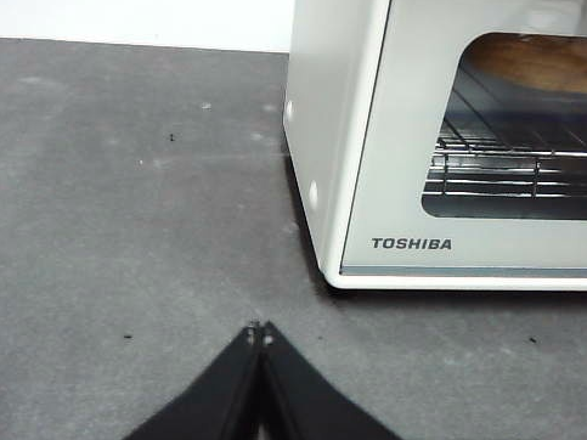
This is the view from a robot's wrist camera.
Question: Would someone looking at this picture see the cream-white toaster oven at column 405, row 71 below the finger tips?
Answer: no

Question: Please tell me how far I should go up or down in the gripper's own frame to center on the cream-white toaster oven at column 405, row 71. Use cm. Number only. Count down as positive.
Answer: -5.2

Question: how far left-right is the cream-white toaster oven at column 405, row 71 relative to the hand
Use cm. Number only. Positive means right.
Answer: 5.8

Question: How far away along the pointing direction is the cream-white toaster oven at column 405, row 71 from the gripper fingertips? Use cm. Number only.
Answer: 12.8

